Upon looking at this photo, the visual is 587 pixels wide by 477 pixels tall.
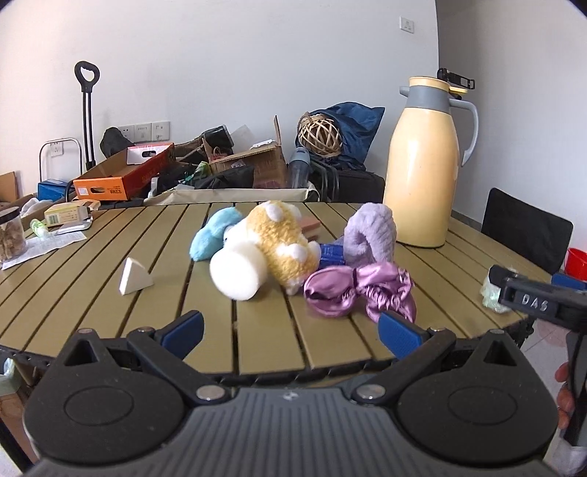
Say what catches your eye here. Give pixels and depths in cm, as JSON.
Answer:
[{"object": "plush toys", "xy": [279, 246], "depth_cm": 29.1}]

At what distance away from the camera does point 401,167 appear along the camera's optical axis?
44.1 cm

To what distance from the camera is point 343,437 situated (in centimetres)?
4.4

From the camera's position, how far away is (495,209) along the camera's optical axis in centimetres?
68.0

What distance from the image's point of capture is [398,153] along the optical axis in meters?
0.442

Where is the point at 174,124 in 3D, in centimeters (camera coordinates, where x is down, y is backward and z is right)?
(-53.4, -105.2, -52.1)

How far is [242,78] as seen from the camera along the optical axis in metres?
1.035

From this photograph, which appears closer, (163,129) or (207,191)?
(207,191)

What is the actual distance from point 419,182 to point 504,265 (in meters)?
0.236

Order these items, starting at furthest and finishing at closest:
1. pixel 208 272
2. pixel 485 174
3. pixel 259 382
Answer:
1. pixel 485 174
2. pixel 208 272
3. pixel 259 382

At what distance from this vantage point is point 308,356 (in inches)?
8.78

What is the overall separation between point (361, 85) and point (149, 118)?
1.005 meters

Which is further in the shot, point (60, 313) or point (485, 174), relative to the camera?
point (485, 174)

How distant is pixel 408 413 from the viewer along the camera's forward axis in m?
0.048

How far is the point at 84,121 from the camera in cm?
72.9

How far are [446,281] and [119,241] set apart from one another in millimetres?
553

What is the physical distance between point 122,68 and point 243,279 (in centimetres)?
125.7

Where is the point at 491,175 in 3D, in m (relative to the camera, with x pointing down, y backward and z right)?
(-0.619, -1.916, 1.791)
